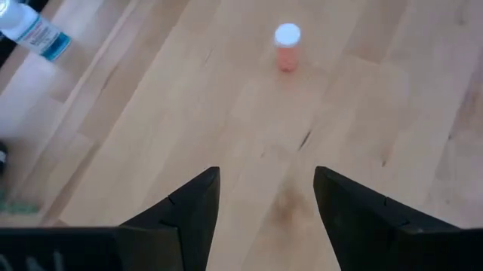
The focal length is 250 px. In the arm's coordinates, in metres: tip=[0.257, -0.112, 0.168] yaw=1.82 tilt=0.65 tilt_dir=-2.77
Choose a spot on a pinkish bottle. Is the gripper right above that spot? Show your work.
Pinkish bottle: pixel (287, 46)
Going straight down, the gripper lands at: (268, 199)
Gap right in the image ≈ 0.025 m
Gap up in the image ≈ 0.152 m
Image right, in the arm's axes = (cos(yaw), sin(yaw)) = (cos(1.82), sin(1.82)) = (-0.247, 0.969)
Image up, in the arm's axes = (-sin(yaw), cos(yaw)) = (-0.969, -0.247)
Move = gap right × image right + gap up × image up = 0.025 × (-0.247, 0.969) + 0.152 × (-0.969, -0.247) = (-0.153, -0.013) m
Target = tip + move = (0.257, -0.112) + (-0.153, -0.013) = (0.104, -0.125) m
Length of the move = √((-0.153)² + (-0.013)²) = 0.154 m
Lined up (within 0.02 m)? 0.154 ≥ 0.02, so no
